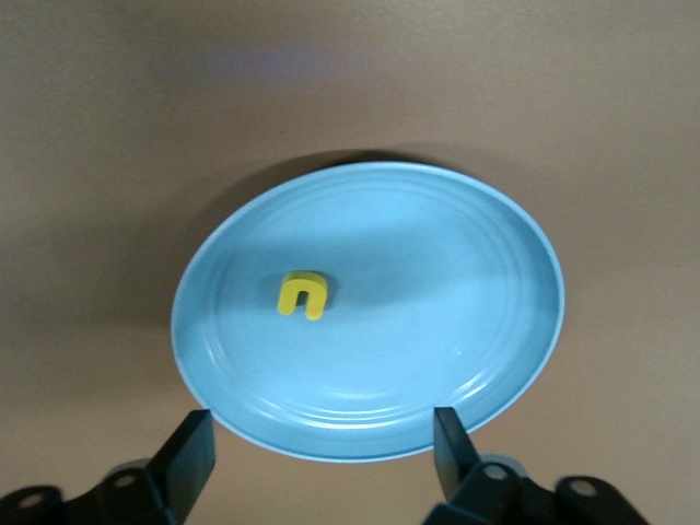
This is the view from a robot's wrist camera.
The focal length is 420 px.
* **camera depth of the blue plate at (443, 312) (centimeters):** 24
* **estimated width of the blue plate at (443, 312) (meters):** 0.19
